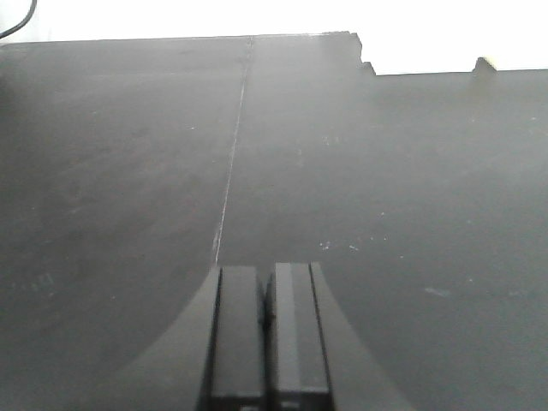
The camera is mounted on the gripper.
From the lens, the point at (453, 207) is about 348 mm away.
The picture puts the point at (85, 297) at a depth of 289 mm.
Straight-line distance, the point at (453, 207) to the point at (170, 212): 235 mm.
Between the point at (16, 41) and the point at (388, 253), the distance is 769 mm.
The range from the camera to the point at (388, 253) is 309 mm.
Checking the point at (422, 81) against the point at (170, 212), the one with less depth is the point at (170, 212).
